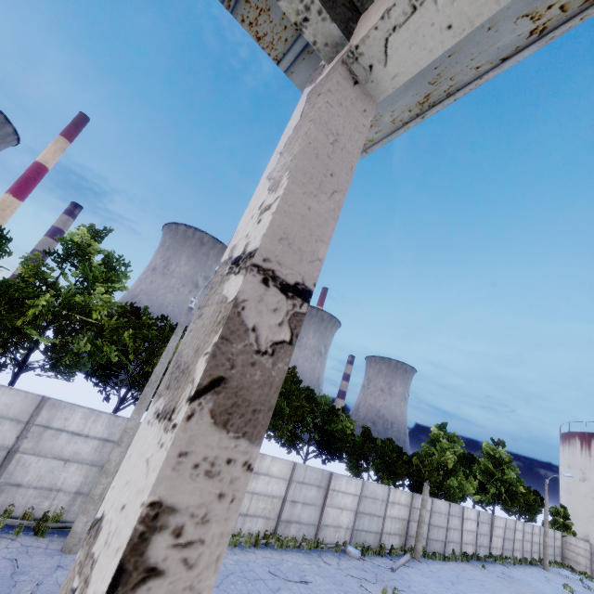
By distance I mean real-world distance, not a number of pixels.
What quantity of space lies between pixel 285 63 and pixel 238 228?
55.6 inches

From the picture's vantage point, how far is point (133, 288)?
3103 inches

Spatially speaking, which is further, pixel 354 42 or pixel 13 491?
pixel 13 491

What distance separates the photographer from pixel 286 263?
117 centimetres

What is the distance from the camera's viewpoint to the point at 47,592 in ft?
24.8

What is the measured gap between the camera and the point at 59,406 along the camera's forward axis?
10.9m

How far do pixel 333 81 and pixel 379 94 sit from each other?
0.32 meters

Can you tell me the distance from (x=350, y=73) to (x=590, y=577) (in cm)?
6209

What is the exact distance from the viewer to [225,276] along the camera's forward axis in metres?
1.24

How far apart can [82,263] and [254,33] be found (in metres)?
15.7

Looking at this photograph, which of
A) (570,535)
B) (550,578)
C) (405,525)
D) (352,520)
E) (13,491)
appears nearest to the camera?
(13,491)

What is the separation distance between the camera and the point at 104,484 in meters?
9.84

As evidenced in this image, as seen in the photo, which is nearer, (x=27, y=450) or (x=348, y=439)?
(x=27, y=450)

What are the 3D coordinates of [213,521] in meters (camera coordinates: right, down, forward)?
(-0.25, 0.68, 0.90)

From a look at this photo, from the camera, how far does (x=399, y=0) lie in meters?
1.27

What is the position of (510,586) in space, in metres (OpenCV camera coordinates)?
(15.83, 21.49, 22.08)

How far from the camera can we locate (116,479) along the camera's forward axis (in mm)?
1057

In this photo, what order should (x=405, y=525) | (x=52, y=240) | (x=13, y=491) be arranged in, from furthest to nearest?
(x=52, y=240)
(x=405, y=525)
(x=13, y=491)

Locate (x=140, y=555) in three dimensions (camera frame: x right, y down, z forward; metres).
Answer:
(-0.41, 0.68, 0.78)

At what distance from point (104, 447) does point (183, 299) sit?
7088 centimetres

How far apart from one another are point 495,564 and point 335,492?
21.7m

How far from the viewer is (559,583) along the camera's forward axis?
28391 mm

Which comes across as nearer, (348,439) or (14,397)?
(14,397)
